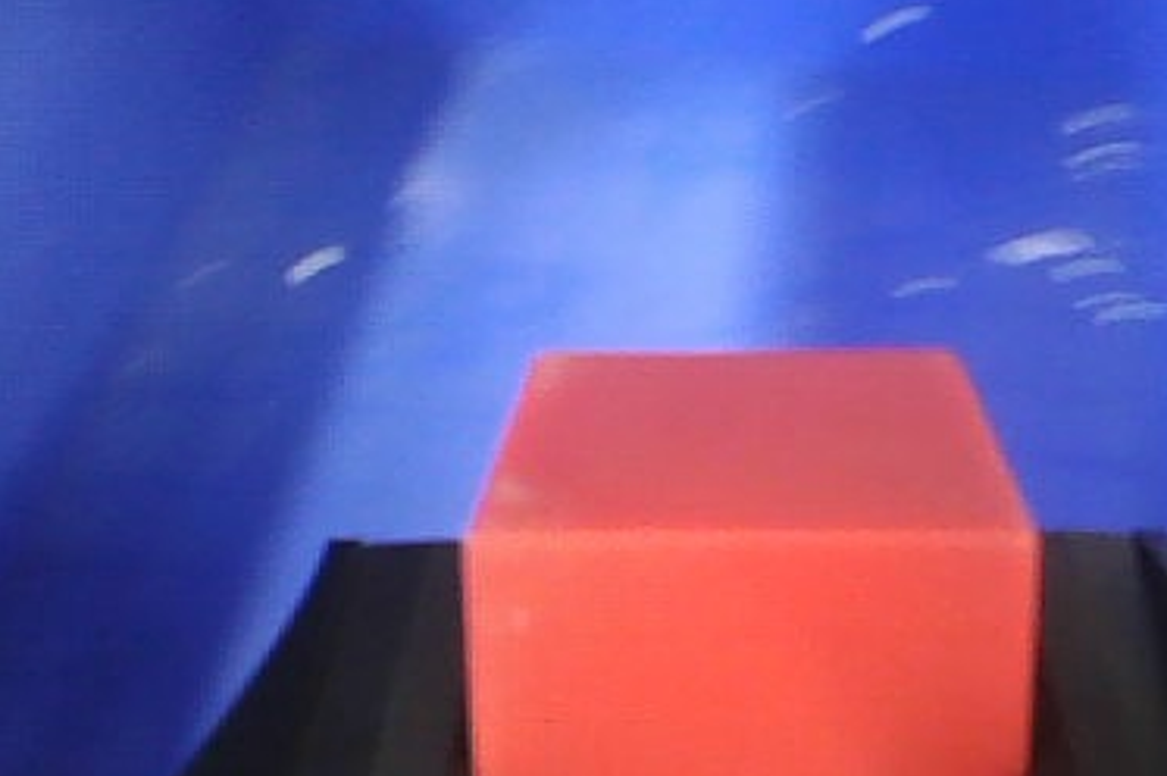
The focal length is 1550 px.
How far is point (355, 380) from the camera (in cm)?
45.7
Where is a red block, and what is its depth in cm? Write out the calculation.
Location: (749, 671)
Opposite edges: (467, 683), (1034, 683)
Size in pixels = 1034 − 467 = 567 px
Actual size ≈ 3.5 cm
Distance from the camera = focal length × actual size ÷ size in pixels = 1550 × 3.5 ÷ 567 = 9.6 cm
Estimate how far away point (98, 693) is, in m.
0.384
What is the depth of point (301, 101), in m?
0.550
